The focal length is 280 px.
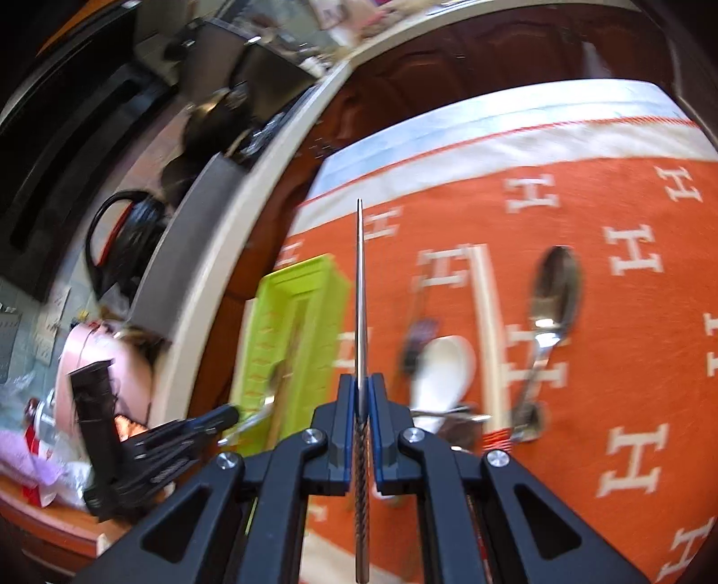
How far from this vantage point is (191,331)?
0.357 metres

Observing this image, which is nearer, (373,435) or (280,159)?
(373,435)

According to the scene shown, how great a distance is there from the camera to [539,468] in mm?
125

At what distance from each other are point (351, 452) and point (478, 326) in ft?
0.502

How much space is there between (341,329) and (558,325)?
20.2 centimetres

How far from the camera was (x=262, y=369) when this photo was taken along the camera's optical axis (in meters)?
0.318

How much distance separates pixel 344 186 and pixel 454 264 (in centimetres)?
25.7

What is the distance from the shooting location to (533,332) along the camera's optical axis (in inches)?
6.49

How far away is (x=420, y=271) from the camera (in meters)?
0.249

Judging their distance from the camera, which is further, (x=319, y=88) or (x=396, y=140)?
(x=319, y=88)

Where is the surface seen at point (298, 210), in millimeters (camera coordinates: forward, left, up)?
(474, 114, 184)

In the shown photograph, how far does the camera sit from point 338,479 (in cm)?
6.6

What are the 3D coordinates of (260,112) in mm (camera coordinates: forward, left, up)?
(771, 365, 726)

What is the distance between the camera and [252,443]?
0.926ft

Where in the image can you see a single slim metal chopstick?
[360,292]

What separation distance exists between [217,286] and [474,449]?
1.318 feet

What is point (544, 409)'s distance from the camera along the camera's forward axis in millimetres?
140
